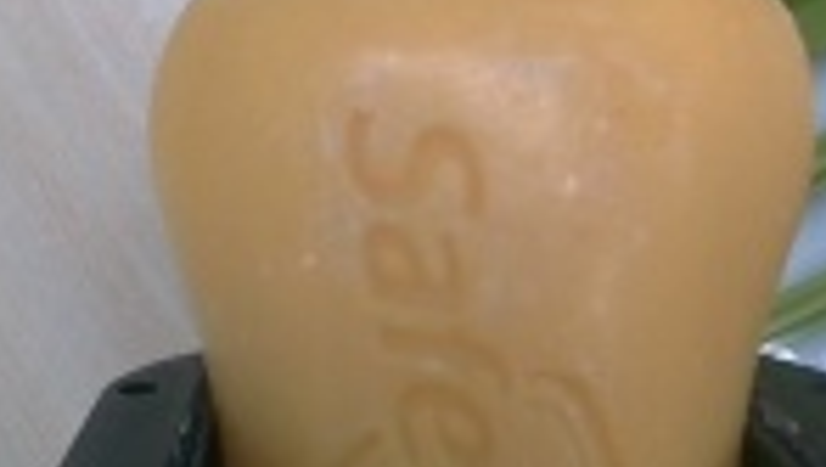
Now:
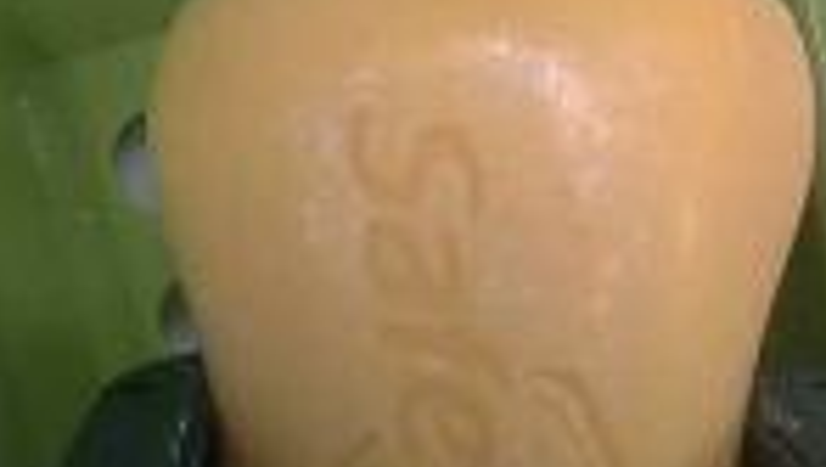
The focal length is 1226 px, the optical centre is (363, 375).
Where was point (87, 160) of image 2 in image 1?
hidden
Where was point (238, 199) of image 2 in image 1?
moved
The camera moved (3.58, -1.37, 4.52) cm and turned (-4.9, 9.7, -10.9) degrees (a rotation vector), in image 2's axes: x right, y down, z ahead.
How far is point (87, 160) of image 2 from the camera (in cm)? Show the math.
Same point in image 1: hidden, so can't triangulate
Estimated depth ~ 12.7 cm
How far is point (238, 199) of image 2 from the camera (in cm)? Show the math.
Same point in image 1: it moved, so can't triangulate
Estimated depth ~ 8.1 cm
